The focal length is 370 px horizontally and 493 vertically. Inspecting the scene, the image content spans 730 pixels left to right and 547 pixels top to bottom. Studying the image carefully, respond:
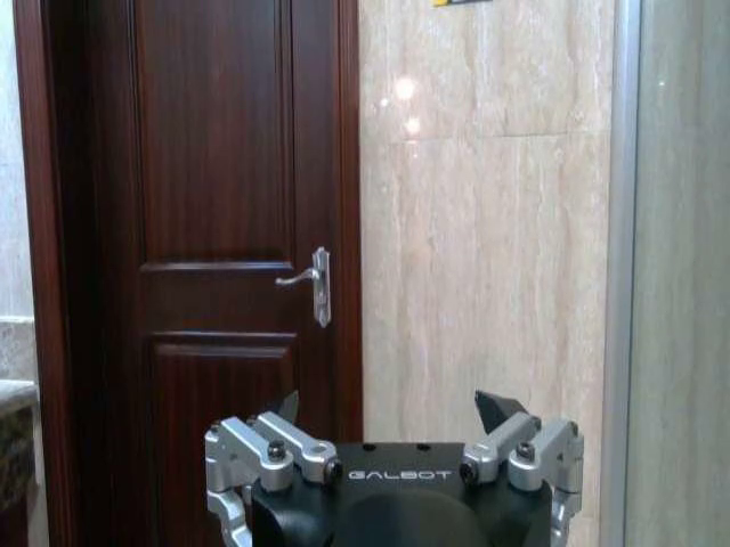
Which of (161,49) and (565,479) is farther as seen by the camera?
(161,49)

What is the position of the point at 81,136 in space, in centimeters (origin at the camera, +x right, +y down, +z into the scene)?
(-74.4, -27.8, 95.0)

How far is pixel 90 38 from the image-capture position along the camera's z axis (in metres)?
0.968

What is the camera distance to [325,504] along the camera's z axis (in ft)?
0.391

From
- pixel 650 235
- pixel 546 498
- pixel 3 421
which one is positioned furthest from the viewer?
pixel 3 421

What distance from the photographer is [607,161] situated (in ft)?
2.371

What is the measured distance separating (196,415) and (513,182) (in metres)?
0.890

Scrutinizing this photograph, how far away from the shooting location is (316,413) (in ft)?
3.059

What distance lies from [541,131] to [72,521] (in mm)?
1306

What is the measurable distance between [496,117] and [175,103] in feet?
2.603

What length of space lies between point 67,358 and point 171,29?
67.7cm

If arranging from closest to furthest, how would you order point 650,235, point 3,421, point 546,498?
1. point 546,498
2. point 650,235
3. point 3,421

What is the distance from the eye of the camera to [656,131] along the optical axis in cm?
67.2

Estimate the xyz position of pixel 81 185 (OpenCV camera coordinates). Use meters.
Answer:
(-0.745, -0.183, 0.951)

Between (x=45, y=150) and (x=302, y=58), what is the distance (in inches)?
25.18

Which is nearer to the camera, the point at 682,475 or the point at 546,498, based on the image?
the point at 546,498

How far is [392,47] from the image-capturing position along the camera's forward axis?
2.554 feet

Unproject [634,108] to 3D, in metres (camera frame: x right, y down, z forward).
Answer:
(0.492, -0.239, 0.691)

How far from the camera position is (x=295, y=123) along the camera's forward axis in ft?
2.983

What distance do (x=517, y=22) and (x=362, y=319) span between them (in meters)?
0.546

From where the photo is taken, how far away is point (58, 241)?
900mm

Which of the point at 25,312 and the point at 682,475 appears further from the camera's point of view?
the point at 25,312

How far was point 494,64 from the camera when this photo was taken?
74.8 centimetres
